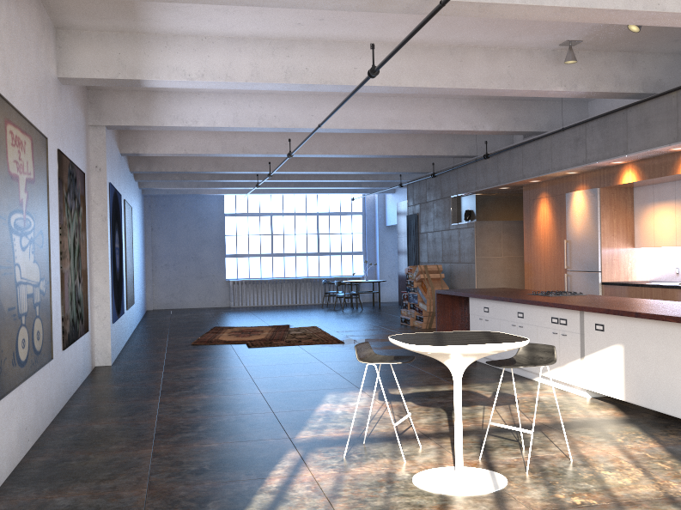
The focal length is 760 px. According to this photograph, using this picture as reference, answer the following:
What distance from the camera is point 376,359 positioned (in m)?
5.89

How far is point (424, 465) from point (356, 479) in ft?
1.86

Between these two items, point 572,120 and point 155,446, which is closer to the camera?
point 155,446

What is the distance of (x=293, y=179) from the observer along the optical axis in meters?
19.1

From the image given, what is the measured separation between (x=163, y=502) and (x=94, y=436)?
6.90 ft

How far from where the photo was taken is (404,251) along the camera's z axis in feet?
74.7

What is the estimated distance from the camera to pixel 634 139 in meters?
9.53

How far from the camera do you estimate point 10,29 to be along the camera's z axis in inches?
230

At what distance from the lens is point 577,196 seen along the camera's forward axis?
11730 mm

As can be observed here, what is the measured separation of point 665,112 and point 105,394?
7.25 metres

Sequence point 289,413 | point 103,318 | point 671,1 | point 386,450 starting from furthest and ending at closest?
point 103,318, point 289,413, point 671,1, point 386,450

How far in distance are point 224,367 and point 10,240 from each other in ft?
17.5

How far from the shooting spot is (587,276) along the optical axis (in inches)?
452

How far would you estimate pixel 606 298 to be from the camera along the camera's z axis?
8.63 meters

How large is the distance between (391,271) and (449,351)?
20437 millimetres

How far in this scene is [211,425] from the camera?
686 cm

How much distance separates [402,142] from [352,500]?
1095cm

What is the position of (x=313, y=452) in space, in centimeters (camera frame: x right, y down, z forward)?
(-21, 152, 583)

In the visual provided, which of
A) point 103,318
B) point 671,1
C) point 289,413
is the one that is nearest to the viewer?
point 671,1

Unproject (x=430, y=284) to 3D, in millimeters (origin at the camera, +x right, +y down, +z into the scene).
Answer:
(1838, 605, 15482)

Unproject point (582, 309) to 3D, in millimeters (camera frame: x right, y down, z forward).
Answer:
(2384, 537, 7465)

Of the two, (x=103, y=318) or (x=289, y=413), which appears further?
(x=103, y=318)

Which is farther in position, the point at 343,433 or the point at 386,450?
the point at 343,433
